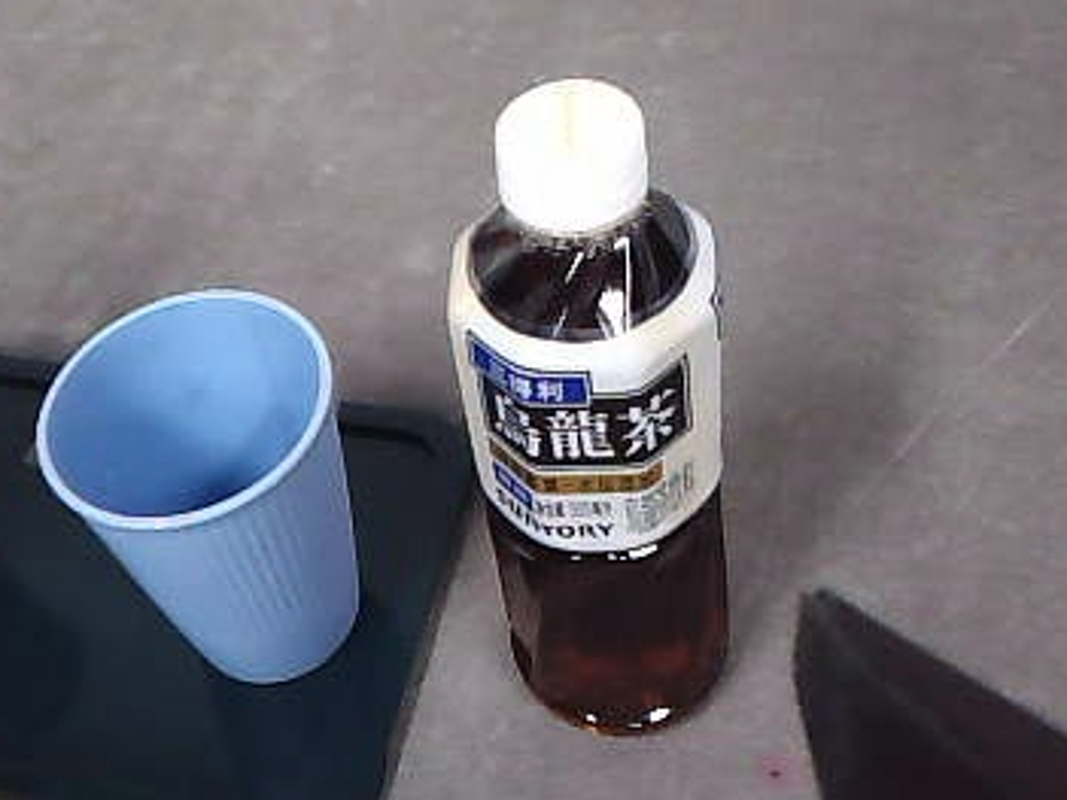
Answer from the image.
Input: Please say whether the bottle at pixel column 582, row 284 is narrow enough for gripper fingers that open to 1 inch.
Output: no
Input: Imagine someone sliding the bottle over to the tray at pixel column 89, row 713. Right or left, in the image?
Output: left
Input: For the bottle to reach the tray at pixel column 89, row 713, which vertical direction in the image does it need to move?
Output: down
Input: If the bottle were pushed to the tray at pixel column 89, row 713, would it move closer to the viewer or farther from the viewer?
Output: farther
